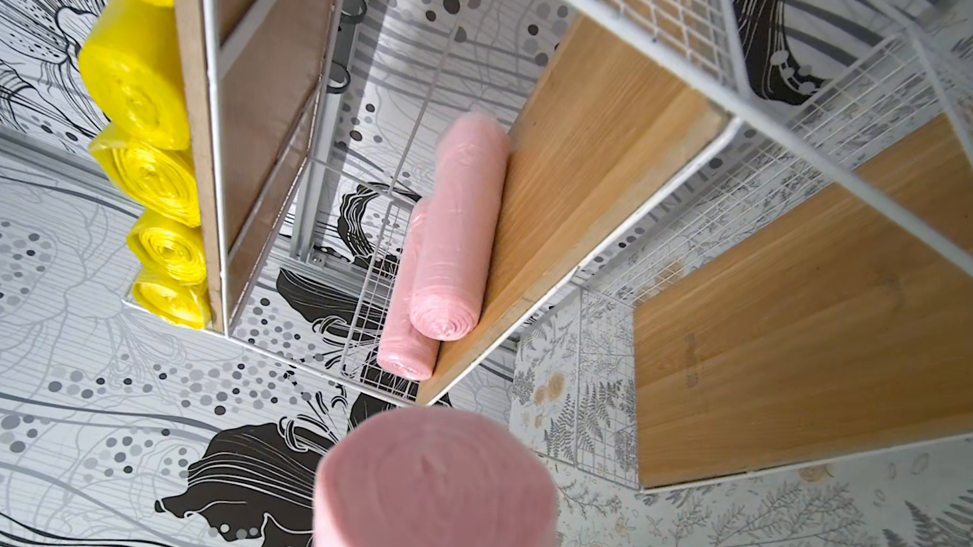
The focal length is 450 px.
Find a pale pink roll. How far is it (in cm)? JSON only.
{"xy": [448, 292], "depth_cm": 27.1}
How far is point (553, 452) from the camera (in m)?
0.597
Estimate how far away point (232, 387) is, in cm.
67.3
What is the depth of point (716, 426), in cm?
37.5
